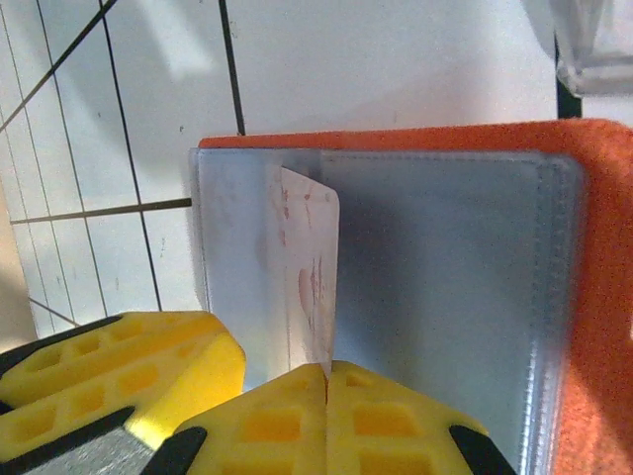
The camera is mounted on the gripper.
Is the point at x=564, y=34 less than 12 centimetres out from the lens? yes
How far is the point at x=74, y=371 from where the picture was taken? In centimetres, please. 11.1
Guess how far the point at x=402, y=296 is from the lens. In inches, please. 3.8
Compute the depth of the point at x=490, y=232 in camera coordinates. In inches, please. 3.0
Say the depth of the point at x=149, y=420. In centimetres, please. 9.0
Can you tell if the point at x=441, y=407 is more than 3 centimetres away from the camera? yes
